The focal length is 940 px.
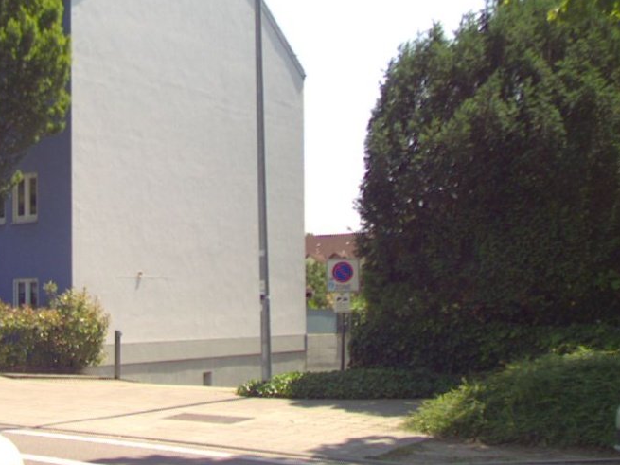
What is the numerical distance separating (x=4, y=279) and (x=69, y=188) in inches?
127

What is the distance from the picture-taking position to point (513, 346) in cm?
1600

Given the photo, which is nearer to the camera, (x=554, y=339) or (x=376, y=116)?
(x=554, y=339)

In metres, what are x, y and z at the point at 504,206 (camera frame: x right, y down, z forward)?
(2.91, -0.37, 15.72)

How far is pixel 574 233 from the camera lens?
15369 millimetres

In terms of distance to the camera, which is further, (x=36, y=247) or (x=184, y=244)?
(x=184, y=244)

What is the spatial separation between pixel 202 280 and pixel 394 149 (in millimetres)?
12466

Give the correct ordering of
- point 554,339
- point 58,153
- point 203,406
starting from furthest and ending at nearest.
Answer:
point 58,153 → point 554,339 → point 203,406

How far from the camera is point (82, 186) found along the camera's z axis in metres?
23.4

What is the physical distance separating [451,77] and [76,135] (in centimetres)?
1053

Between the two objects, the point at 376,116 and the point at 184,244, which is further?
the point at 184,244

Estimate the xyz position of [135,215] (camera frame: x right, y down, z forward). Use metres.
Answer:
(-4.68, -0.47, 25.25)

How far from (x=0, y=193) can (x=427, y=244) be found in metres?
10.1

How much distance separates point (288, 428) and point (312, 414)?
55.5 inches

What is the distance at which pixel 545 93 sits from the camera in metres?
15.7

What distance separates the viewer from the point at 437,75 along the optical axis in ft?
54.8

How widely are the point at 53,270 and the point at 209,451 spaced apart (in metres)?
13.8

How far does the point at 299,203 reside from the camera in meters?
33.0

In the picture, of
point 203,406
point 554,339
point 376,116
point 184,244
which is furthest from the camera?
point 184,244

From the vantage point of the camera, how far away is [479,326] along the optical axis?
16304mm

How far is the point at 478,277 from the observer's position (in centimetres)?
1599

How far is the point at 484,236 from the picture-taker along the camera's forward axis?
1592 cm

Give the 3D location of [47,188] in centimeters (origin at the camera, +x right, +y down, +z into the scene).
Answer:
(-664, -112, 2347)
